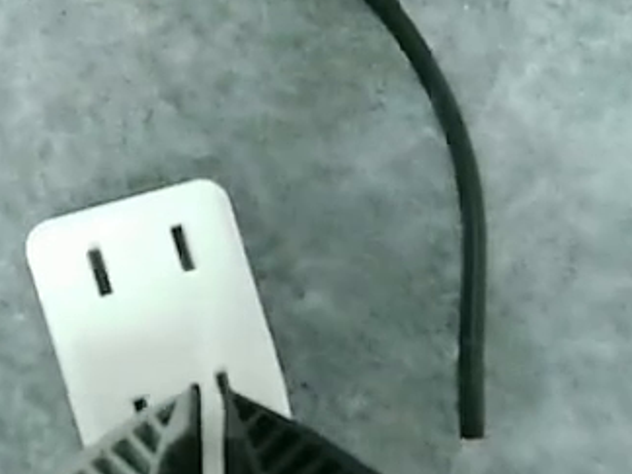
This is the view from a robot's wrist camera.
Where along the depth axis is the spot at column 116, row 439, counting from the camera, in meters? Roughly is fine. 0.11
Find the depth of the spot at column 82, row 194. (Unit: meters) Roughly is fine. 0.14
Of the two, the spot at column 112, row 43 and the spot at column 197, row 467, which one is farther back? spot at column 112, row 43
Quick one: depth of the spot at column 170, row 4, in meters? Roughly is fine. 0.15
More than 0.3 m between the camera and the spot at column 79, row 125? No.
